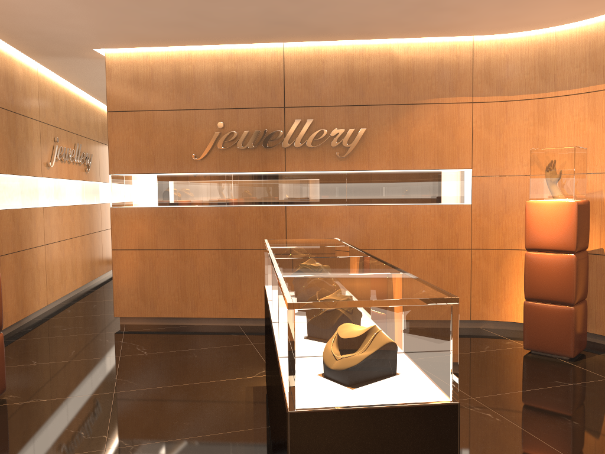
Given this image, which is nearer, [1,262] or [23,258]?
[1,262]

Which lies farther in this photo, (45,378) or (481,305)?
(481,305)

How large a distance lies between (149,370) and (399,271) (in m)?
3.17

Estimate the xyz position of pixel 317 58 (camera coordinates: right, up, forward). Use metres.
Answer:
(0.17, 1.94, 6.04)

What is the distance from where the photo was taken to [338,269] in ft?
8.30

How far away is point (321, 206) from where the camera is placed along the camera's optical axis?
6147mm

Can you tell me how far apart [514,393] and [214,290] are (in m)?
3.54

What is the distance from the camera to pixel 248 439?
11.2 ft

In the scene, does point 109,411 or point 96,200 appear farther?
point 96,200

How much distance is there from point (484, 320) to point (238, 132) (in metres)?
3.61

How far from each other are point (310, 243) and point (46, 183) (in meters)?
4.97

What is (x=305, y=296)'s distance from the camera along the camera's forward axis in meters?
1.87

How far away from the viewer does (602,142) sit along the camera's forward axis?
5.30 m

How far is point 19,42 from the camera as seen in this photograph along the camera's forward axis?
5866 millimetres

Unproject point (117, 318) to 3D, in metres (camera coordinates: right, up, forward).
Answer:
(-2.40, -1.19, 6.82)

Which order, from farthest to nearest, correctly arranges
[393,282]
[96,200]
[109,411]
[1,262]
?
[96,200] > [1,262] > [109,411] > [393,282]

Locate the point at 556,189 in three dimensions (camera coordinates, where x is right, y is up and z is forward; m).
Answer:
(2.38, 0.35, 4.91)

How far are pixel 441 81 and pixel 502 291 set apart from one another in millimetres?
2484

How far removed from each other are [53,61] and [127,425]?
5.03 m

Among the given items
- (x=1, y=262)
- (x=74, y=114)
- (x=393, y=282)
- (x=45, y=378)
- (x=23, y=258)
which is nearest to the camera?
(x=393, y=282)

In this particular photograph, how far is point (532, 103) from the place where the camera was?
5.75 metres

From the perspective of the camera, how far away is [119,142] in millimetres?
6298

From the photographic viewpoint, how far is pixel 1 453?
326cm
